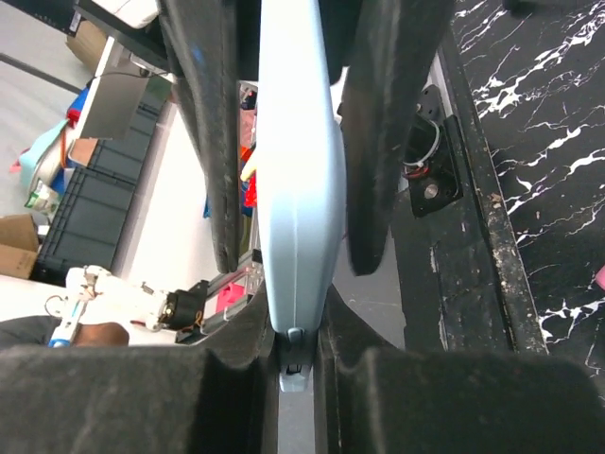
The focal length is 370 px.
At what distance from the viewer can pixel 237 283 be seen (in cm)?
89.8

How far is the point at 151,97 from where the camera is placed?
2.625m

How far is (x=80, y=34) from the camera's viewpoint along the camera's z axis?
2.512 m

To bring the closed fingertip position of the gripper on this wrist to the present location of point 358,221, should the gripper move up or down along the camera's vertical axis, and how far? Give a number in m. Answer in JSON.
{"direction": "up", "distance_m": 0.022}

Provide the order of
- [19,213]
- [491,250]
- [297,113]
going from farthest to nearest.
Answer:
[19,213] > [491,250] > [297,113]

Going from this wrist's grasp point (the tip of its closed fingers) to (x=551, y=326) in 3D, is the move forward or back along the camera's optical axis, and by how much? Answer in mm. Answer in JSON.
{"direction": "forward", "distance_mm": 164}

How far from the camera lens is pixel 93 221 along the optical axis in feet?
6.754

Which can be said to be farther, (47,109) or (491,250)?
(47,109)

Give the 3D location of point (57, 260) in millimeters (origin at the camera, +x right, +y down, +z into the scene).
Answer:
(-1262, 153, 1884)

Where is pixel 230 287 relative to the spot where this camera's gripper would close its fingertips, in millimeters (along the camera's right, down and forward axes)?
(-179, 119, 768)

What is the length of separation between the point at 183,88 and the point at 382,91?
0.075 m

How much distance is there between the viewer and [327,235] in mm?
70

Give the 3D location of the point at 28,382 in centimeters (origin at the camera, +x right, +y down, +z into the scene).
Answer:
(-2.4, 1.3, 3.2)

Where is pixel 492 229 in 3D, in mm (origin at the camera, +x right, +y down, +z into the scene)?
(201, -1, 392)

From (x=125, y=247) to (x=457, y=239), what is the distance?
2.112 m

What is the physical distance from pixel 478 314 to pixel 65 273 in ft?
6.777

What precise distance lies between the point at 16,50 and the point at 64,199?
1.354 meters

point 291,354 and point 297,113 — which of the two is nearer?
point 297,113

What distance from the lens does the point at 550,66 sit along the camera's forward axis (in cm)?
39.0

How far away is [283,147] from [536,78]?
451 millimetres

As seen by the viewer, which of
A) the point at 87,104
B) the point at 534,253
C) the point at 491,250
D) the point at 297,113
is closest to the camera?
the point at 297,113

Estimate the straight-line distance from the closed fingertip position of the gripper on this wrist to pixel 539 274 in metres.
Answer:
0.286

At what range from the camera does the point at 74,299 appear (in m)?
0.870

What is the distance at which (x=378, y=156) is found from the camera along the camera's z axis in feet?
0.288

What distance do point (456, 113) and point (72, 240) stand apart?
206.6 cm

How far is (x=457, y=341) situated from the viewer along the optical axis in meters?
0.384

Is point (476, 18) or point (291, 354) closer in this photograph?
point (291, 354)
